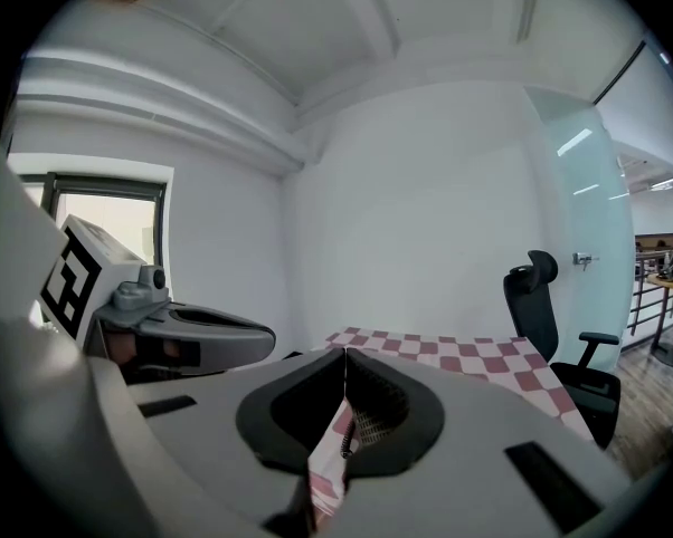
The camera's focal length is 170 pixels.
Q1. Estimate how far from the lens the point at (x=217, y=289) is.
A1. 109.4 cm

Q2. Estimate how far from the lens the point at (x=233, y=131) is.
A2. 86.6 cm

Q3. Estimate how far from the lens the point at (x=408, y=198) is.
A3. 107.8 cm

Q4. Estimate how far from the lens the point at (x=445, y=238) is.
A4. 99.4 cm

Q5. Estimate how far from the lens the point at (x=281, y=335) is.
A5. 162.2 cm

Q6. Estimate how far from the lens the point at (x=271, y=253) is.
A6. 156.6 cm

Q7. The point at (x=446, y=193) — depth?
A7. 95.0 cm

